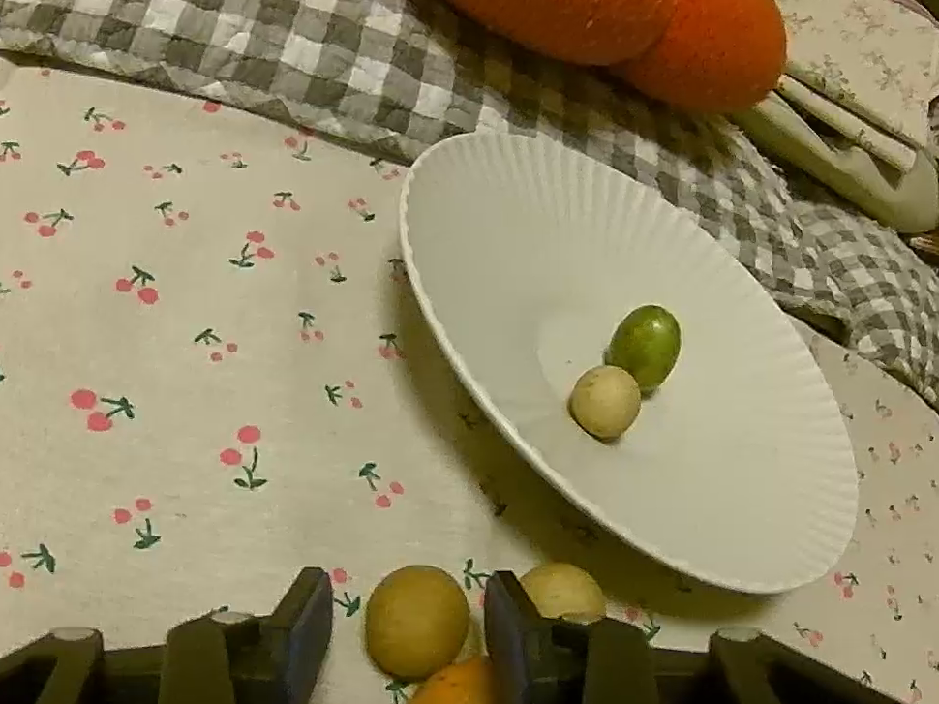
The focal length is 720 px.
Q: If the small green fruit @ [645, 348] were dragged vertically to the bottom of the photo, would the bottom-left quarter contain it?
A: no
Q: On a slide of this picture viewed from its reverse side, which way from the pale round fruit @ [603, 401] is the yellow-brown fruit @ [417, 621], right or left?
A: right
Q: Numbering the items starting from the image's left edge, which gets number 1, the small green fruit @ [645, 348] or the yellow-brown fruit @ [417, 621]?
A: the yellow-brown fruit
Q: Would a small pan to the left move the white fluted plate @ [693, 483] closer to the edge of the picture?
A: yes
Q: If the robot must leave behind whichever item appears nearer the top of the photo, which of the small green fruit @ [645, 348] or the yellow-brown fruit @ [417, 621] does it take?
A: the yellow-brown fruit
